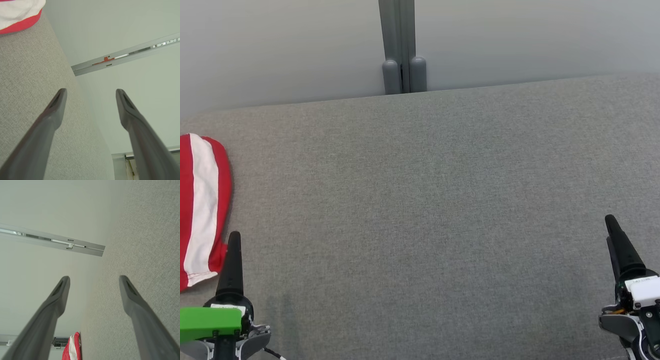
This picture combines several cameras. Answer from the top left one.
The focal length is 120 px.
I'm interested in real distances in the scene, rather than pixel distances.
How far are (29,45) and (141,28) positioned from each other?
23.08 inches

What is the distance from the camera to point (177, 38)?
2.057 feet

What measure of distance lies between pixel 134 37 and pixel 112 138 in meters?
0.873

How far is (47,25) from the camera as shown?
12.95 inches

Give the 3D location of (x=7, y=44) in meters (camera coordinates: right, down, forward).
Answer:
(-0.131, -0.072, 0.184)

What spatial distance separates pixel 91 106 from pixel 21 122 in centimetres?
75.6

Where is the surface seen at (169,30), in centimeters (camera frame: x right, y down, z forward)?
(40.9, -30.4, 61.3)

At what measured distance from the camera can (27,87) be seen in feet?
0.676

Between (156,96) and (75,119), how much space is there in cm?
69.5

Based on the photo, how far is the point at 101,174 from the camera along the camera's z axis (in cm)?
46.5

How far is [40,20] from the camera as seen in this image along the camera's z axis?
0.978 ft

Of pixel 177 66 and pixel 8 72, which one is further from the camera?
pixel 177 66

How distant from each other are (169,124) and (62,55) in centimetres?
100.0

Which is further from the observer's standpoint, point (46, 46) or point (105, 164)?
point (105, 164)

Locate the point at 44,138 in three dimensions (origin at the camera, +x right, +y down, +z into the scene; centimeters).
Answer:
(-2.5, 2.6, 6.6)

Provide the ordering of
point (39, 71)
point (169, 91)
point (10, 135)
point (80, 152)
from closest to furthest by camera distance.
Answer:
1. point (10, 135)
2. point (39, 71)
3. point (80, 152)
4. point (169, 91)

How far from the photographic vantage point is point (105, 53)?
2.304 ft

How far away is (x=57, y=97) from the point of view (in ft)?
0.311

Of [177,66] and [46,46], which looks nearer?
[46,46]

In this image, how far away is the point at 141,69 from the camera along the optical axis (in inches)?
29.20

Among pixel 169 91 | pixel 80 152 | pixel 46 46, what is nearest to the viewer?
pixel 46 46

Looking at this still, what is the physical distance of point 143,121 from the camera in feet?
0.245

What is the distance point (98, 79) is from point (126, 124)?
28.41 inches
